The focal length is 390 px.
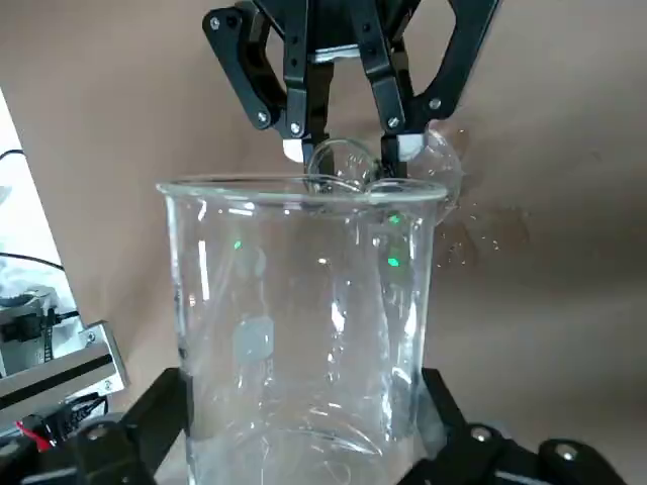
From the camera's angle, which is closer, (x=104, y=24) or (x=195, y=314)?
(x=195, y=314)

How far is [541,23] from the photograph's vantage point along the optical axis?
0.965 feet

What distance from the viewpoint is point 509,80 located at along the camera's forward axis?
30.4cm

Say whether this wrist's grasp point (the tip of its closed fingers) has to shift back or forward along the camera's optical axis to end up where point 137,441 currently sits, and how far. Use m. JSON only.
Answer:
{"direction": "back", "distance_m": 0.051}

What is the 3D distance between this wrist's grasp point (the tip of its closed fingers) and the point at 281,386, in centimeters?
1.3

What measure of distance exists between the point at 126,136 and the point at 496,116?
37.1 centimetres

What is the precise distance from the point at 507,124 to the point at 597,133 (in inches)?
2.47

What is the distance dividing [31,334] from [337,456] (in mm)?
478

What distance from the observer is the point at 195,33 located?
38.7 cm

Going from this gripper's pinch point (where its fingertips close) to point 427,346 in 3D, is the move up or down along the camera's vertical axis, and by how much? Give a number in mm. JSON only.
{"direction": "down", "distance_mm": 35}

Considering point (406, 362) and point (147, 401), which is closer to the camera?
point (147, 401)

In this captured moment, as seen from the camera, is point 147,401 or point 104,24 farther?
point 104,24

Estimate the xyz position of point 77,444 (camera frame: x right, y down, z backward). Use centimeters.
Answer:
(-6.0, 4.7, -9.4)

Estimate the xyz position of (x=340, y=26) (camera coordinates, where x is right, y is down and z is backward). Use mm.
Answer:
(6, -89, -156)

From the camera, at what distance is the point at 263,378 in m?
0.159

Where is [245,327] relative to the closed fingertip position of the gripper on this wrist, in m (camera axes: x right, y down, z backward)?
(-0.024, -0.019, -0.001)

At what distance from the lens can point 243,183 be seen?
13.40 inches

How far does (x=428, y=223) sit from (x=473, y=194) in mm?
79

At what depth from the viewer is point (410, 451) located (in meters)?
0.167

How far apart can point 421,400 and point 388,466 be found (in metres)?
0.053

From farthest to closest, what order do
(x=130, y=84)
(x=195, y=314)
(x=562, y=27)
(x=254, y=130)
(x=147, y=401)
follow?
(x=130, y=84) → (x=254, y=130) → (x=562, y=27) → (x=195, y=314) → (x=147, y=401)

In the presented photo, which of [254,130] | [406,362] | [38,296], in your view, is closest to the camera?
[406,362]

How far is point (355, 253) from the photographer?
0.174 metres

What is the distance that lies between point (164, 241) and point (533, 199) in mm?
356

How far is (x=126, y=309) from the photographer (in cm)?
44.4

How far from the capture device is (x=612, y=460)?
0.304 m

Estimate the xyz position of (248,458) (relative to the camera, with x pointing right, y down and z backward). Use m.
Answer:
(-0.030, 0.082, -0.152)
